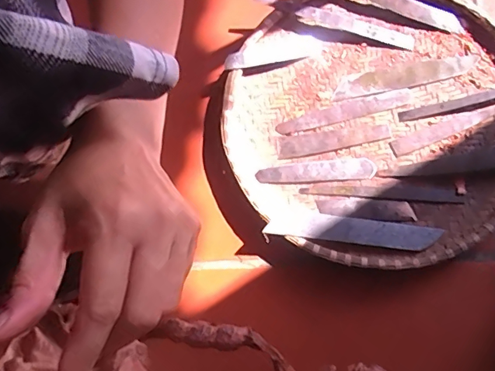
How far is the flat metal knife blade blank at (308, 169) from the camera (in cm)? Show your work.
Edges: (255, 176), (376, 166)
Physical span ≈ 13.5 cm
Span in the image = √((376 − 255)² + (176 − 166)²) = 121 px
Focal length ≈ 450 px
Distance = focal length × physical span / span in the image = 450 × 13.5 / 121 = 50.2 cm
